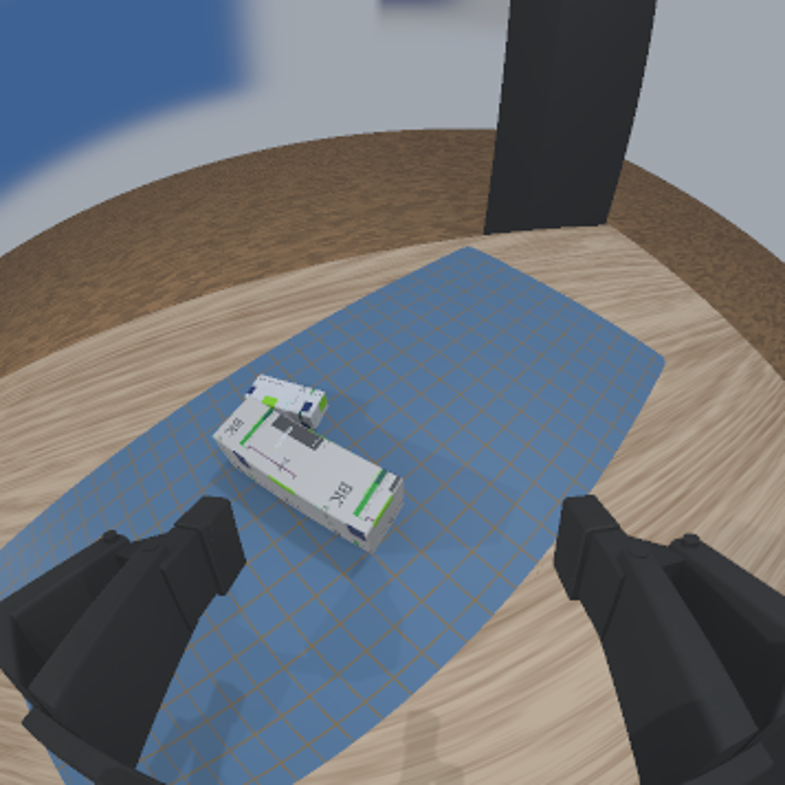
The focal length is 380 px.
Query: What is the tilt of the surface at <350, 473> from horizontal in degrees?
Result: 0°
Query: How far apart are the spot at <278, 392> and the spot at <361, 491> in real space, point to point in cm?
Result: 12.1 centimeters
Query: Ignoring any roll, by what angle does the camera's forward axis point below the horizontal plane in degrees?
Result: 51°
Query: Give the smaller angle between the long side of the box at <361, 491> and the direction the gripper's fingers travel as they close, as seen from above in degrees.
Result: 28°
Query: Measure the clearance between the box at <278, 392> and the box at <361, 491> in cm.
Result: 1.0 centimeters
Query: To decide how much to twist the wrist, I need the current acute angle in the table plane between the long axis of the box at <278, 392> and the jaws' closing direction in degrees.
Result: 17°
